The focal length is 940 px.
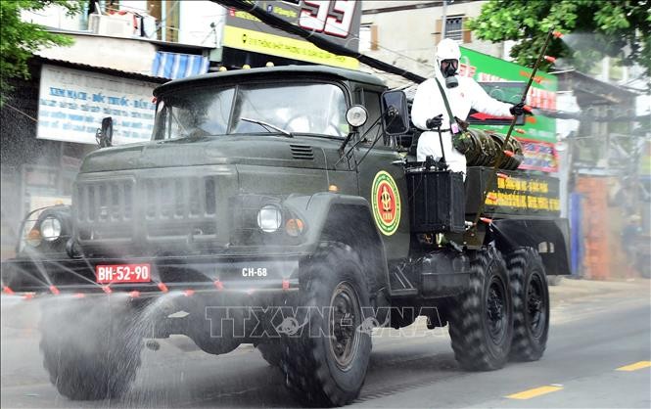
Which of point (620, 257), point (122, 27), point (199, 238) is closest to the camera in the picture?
point (199, 238)

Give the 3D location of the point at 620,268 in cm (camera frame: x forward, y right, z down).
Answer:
(2245, 707, 154)

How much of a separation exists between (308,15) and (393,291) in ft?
48.9

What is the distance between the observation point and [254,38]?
20.3 metres

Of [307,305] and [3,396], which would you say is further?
[3,396]

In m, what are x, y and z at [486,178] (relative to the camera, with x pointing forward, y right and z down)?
(9.39, 1.61, -0.26)

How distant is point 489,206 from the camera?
9.49 metres

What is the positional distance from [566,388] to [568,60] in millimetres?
7558

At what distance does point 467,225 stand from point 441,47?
1712mm

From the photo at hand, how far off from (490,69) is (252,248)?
14.3 meters

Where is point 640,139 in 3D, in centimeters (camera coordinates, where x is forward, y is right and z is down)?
(1366, 460, -95)

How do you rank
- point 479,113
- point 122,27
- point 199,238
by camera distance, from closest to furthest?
1. point 199,238
2. point 479,113
3. point 122,27

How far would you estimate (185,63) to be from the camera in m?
19.0

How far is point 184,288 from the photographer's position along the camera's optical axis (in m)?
6.19

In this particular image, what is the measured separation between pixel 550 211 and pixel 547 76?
522 cm

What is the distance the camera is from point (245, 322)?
260 inches

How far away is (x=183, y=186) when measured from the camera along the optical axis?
255 inches

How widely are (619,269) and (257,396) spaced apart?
654 inches

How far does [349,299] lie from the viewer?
6945mm

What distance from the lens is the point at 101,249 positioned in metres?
6.66

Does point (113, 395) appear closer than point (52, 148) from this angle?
Yes

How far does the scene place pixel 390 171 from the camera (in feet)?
26.5

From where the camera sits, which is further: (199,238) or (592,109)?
(592,109)
